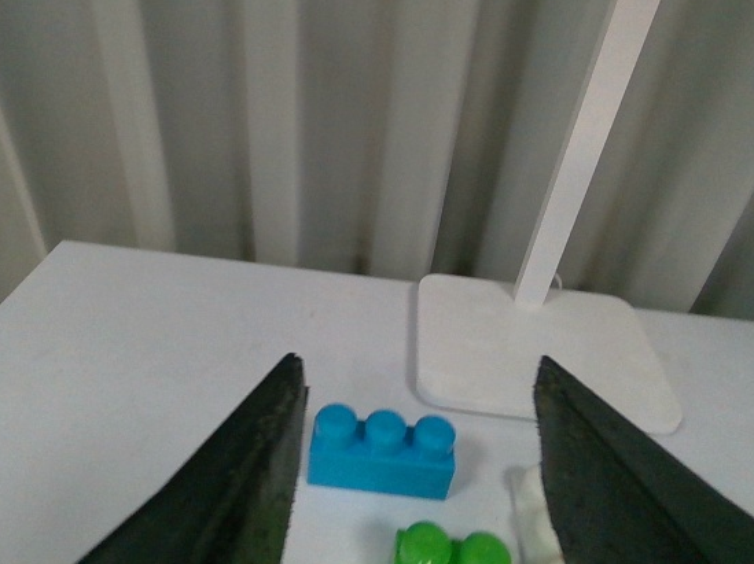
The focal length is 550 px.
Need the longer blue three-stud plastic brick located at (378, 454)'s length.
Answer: approx. 9.3 cm
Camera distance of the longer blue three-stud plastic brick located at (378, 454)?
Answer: approx. 35.3 cm
